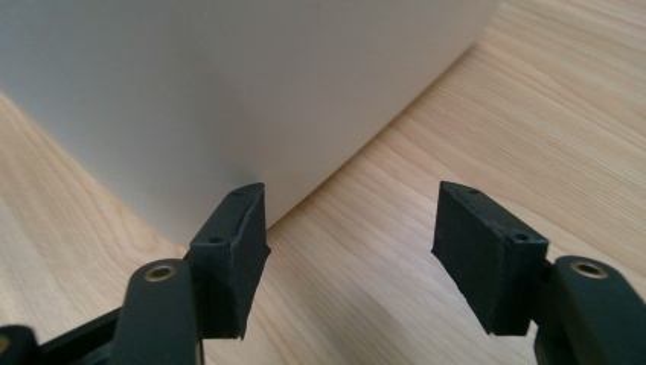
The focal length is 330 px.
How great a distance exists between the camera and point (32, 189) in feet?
0.531

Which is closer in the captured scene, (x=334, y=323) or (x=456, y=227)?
(x=456, y=227)

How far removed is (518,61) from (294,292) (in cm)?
20.5

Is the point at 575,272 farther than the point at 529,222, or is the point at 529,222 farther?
the point at 529,222

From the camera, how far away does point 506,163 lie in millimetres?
172

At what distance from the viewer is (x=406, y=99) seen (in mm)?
187

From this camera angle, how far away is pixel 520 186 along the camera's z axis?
0.165 meters

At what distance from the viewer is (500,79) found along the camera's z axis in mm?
207

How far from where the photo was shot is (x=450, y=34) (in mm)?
187

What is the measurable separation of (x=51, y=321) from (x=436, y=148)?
19.0 cm

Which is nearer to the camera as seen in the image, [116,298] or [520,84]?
[116,298]

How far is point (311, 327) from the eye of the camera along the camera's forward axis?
12.9cm

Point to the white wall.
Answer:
(229, 92)

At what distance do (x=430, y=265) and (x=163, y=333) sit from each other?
0.386ft

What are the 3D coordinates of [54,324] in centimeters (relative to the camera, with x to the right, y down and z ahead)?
(-10.5, 5.6, 12.9)

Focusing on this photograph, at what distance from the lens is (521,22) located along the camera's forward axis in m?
0.243

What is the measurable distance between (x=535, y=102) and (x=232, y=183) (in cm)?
18.9

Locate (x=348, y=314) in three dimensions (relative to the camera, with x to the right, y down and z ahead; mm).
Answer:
(10, 53, 132)
